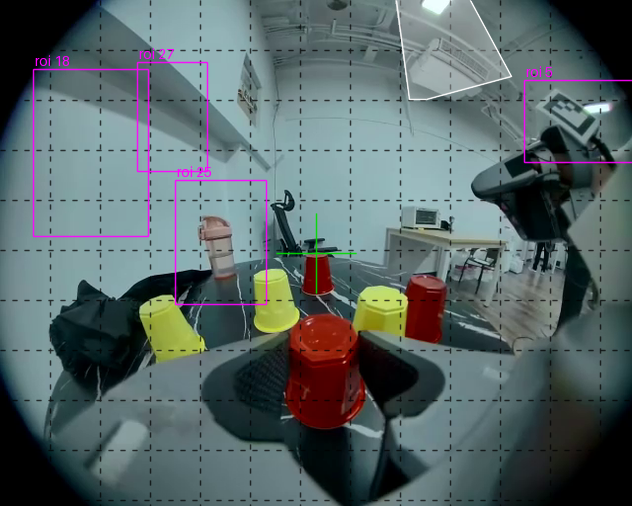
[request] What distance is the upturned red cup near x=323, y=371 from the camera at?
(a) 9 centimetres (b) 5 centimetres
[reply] a
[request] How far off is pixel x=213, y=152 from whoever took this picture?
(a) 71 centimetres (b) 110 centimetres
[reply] a
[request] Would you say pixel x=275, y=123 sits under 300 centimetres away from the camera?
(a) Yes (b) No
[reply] a
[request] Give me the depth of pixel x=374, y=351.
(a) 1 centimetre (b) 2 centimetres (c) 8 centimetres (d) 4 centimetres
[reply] c
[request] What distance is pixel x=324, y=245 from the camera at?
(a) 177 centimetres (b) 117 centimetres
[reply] a
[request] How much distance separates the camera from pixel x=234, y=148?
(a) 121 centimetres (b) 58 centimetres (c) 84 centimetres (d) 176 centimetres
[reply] c
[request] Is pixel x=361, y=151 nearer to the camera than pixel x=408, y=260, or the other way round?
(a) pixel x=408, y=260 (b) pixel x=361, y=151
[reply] b
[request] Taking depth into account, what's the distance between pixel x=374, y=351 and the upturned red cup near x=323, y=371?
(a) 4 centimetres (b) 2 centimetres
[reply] a
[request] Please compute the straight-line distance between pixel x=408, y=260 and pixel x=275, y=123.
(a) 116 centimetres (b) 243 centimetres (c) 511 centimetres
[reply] b
